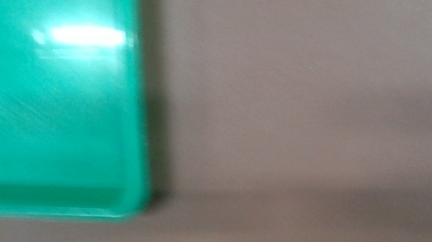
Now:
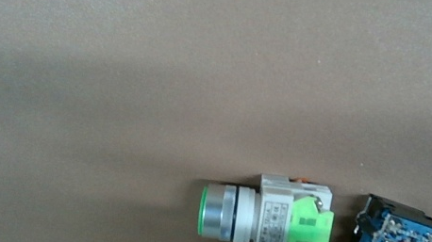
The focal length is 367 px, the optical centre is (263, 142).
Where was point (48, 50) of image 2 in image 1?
[308, 191]
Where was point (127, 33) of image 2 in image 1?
[356, 174]
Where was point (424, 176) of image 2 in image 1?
out of view
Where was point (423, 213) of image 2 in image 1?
out of view
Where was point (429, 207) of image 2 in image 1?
out of view
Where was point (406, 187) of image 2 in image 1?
out of view
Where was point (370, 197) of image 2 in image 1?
out of view
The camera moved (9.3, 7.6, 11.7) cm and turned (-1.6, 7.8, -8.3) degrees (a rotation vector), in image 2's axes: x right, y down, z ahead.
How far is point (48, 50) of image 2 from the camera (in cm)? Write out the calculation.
Same point in image 1: (308, 191)
Lens distortion: small
Without the rotation = (308, 191) rotated by (1.6, -7.8, 8.3) degrees = (251, 183)
Disparity in x = 251 - 48 = 203 px
Pixels from centre = 251 - 263 = -12 px
Depth = (focal length · move right - pixels from centre · move ahead) / disparity = (367 · 9.3 - (-12) · 11.7) / 203 = (3413.1 - (-140.4)) / 203 = 3553.5 / 203 = 17.5 cm
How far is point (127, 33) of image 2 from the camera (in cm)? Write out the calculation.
Same point in image 1: (356, 174)
Lens distortion: small
Without the rotation = (356, 174) rotated by (1.6, -7.8, 8.3) degrees = (300, 172)
Disparity in x = 300 - 127 = 173 px
Pixels from centre = 300 - 263 = 37 px
Depth = (focal length · move right - pixels from centre · move ahead) / disparity = (367 · 9.3 - 37 · 11.7) / 173 = (3413.1 - 432.9) / 173 = 2980.2 / 173 = 17.2 cm
